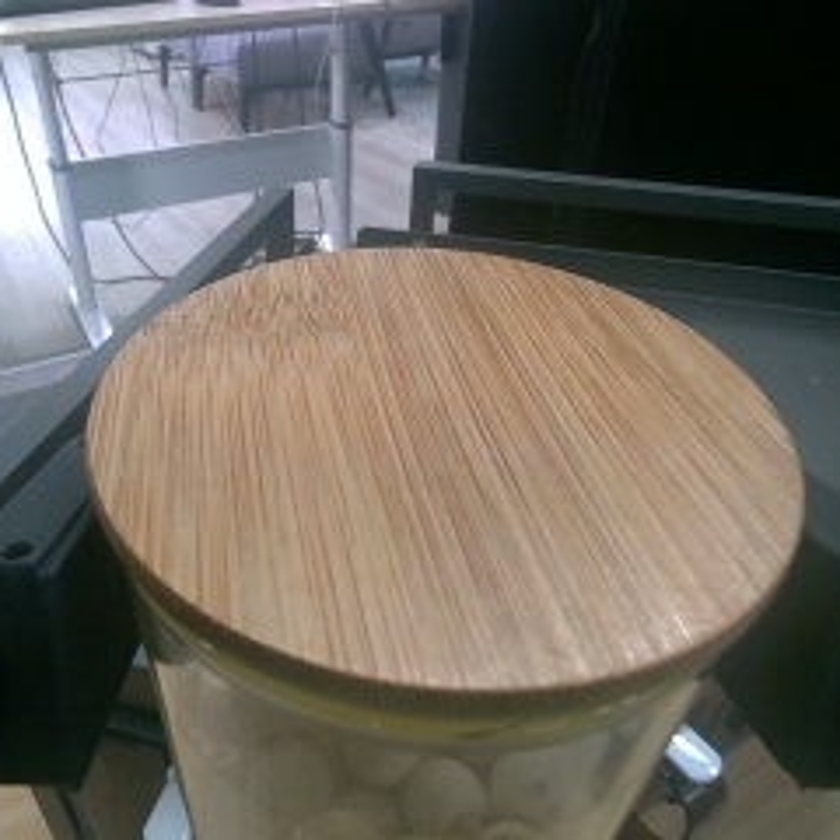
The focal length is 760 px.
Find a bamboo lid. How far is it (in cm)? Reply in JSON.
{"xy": [442, 474], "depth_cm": 6.8}
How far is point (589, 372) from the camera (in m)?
0.080
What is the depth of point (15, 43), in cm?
137.0
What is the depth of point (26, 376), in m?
1.776
